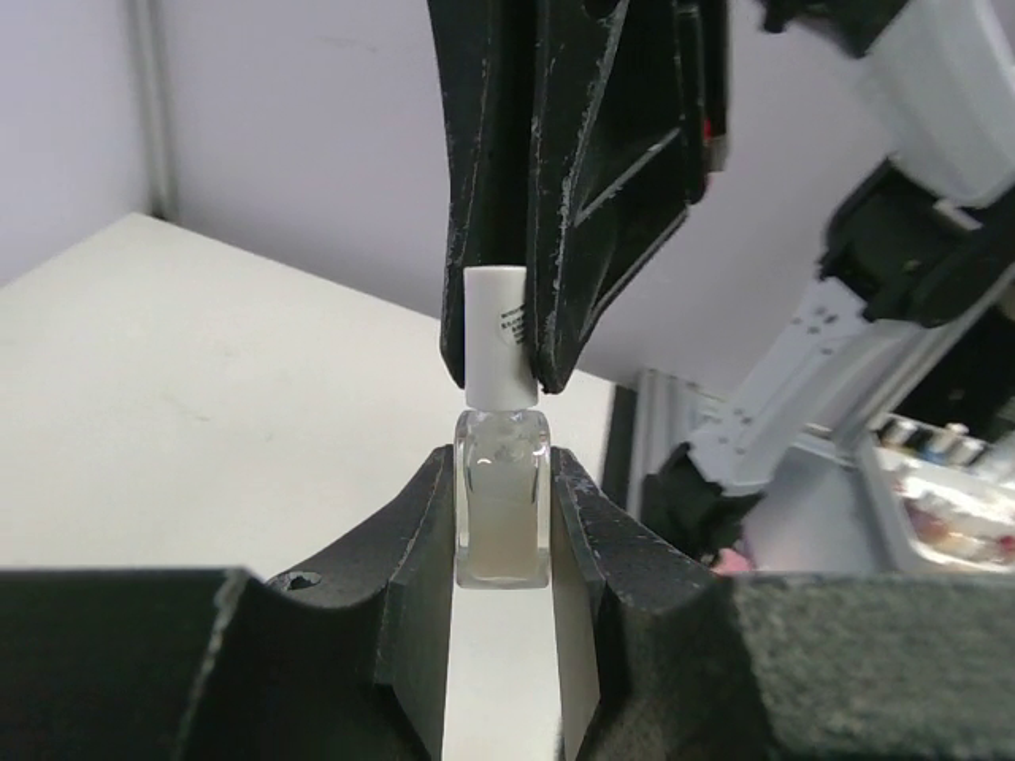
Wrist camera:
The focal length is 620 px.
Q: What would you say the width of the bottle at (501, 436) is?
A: Roughly 0.02 meters.
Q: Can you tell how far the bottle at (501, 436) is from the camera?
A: Roughly 0.13 meters.
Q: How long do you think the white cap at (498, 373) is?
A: Roughly 0.03 meters.
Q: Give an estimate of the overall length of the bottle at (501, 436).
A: Roughly 0.07 meters.
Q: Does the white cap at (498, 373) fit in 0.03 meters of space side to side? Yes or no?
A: Yes.
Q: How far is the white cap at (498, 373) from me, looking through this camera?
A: Roughly 0.13 meters.
